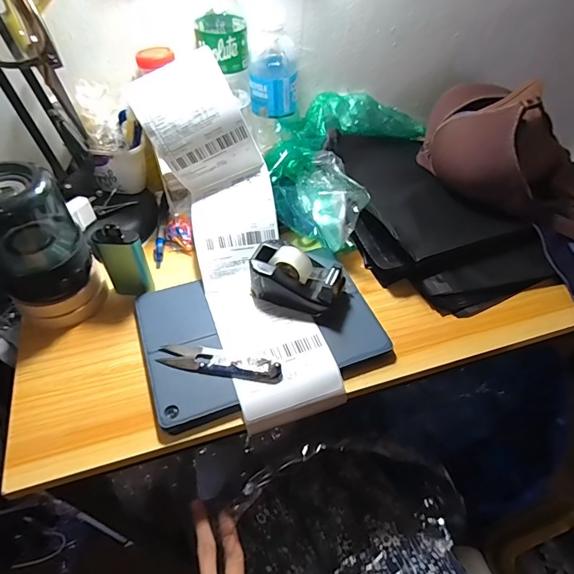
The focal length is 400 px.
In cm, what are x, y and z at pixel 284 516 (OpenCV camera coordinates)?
(-0.3, 28.2, 49.4)

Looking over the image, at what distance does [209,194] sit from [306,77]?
21.9cm

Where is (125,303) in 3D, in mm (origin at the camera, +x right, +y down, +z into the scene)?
(-181, 18, 452)

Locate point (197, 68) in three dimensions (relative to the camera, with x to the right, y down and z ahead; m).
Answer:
(-0.095, -0.232, 0.426)

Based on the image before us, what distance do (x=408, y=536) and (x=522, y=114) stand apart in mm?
496

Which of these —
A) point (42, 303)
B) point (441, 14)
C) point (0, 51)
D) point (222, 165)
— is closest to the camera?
point (0, 51)

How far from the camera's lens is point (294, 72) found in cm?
48.9

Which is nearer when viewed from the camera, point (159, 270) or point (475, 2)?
point (159, 270)

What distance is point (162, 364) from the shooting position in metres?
0.39

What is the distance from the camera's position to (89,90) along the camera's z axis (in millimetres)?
449

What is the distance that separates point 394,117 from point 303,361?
432mm

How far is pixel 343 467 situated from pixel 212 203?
37.2cm

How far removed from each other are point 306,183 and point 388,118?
0.21 metres

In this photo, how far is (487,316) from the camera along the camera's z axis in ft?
1.50

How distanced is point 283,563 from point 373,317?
291mm

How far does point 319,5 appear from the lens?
485 millimetres

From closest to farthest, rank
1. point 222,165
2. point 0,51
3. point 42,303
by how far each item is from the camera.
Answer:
point 0,51 < point 42,303 < point 222,165

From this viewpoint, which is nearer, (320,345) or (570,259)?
(320,345)

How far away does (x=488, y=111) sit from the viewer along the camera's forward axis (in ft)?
1.57

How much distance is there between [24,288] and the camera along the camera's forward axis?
0.40 metres

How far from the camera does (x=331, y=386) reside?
39.4 centimetres

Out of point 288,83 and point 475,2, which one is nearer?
point 288,83

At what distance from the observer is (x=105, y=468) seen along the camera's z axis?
1.129ft
